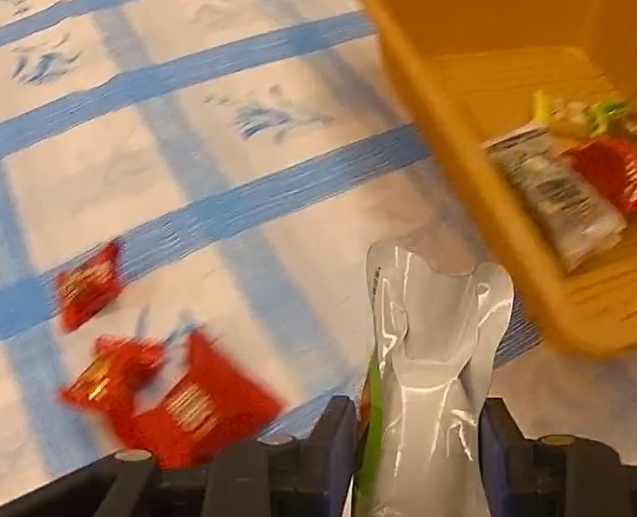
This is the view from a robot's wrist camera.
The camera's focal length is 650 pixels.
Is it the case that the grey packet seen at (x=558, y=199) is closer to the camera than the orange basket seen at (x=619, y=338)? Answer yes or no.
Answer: No
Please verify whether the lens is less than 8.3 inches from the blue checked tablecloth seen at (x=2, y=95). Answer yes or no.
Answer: No
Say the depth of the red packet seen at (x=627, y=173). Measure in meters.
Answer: Maybe 0.318 meters.
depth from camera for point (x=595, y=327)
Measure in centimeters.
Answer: It's about 22.0 centimeters away.
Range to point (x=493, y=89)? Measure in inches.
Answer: Approximately 15.6 inches.
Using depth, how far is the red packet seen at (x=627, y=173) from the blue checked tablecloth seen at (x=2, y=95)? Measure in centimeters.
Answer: Somewhere around 37.8 centimeters.
